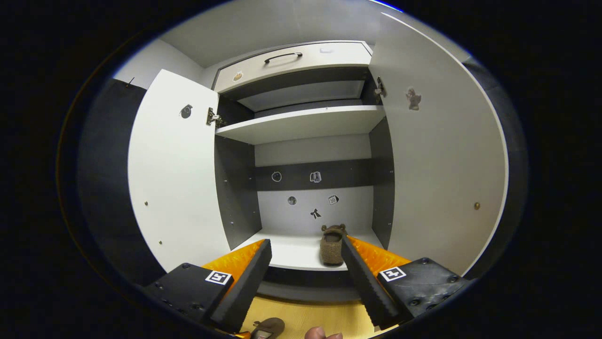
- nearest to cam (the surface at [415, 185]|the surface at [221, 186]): the surface at [415, 185]
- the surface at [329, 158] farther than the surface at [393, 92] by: 39.4 centimetres
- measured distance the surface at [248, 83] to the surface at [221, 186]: 36.9 centimetres
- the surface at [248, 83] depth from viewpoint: 35.8 centimetres
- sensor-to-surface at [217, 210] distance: 38.1 centimetres
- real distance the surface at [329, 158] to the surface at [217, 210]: 46.8 centimetres
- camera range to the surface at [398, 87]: 19.1 centimetres
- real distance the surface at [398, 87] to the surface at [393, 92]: 2.4 centimetres
